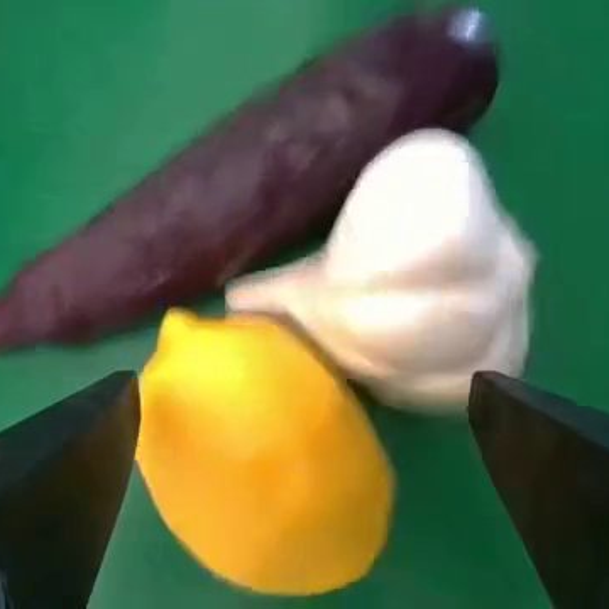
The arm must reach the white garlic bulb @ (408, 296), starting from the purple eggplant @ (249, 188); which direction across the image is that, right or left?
right
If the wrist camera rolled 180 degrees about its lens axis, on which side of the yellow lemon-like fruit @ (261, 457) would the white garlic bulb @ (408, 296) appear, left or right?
left
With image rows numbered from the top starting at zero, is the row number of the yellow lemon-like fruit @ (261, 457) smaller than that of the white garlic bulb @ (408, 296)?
no
